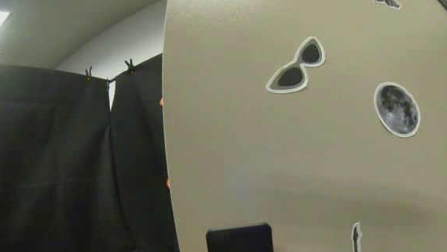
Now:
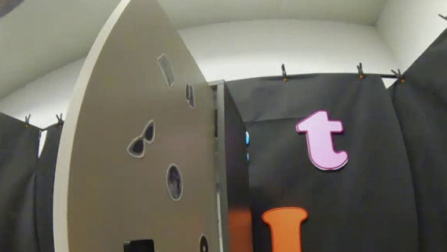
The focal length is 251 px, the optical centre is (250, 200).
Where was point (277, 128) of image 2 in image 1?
hidden
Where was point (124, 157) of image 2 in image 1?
moved
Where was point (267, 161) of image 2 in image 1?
hidden
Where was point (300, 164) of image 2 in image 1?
out of view
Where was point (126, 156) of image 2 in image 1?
moved
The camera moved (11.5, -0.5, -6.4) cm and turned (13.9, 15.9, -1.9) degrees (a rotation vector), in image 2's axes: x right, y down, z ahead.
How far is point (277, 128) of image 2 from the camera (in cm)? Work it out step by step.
Match in image 1: hidden, so can't triangulate
Depth ≈ 41.3 cm
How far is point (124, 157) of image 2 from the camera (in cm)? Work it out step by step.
Match in image 1: it moved, so can't triangulate
Depth ≈ 8.8 cm
